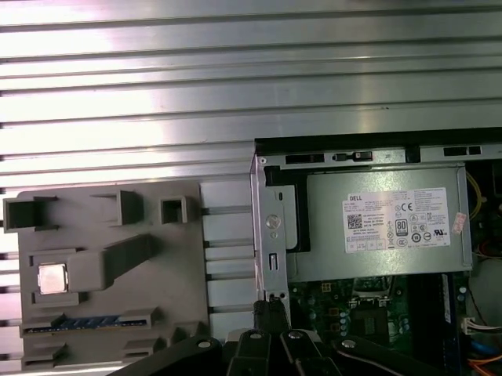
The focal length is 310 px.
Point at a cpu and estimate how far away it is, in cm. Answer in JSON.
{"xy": [52, 277], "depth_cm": 35.3}
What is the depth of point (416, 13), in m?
0.395
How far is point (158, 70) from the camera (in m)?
0.385
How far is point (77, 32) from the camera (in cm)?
38.5
